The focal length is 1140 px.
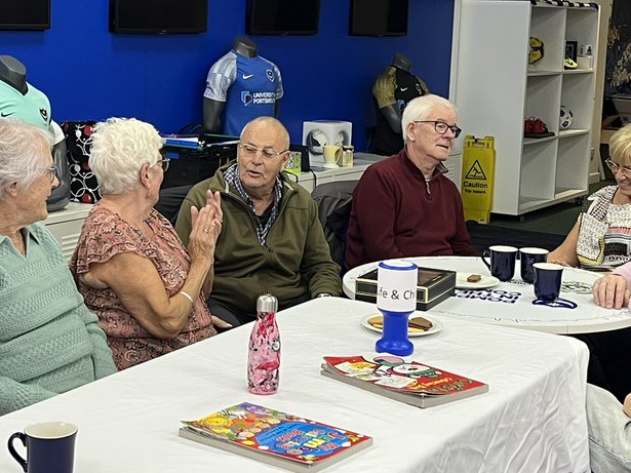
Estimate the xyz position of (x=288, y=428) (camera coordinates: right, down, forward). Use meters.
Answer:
(-0.05, 0.36, 2.16)

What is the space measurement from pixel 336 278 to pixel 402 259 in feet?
1.17

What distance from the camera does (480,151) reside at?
8926 mm

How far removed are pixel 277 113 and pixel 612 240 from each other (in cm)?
309

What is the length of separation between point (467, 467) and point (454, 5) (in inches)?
282

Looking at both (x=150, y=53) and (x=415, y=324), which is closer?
(x=415, y=324)

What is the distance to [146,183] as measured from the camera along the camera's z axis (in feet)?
10.6

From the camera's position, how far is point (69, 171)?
16.8 ft

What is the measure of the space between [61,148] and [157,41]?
1311 mm

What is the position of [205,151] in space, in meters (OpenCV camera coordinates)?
(-0.55, -0.42, 5.64)

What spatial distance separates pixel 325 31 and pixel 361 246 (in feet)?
11.2

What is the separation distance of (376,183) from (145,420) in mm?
2321

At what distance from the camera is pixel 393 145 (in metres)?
8.05

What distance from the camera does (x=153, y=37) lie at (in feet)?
19.9

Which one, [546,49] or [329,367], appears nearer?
[329,367]

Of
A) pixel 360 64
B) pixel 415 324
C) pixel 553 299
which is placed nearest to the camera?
pixel 415 324

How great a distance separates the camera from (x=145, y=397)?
92.0 inches

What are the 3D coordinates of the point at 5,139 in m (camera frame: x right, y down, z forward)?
(-0.76, -0.24, 2.75)

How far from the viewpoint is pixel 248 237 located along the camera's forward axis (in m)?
4.05

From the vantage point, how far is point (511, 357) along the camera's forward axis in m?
2.78

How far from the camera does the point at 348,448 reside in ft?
6.75

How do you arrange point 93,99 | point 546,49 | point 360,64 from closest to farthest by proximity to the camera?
point 93,99, point 360,64, point 546,49
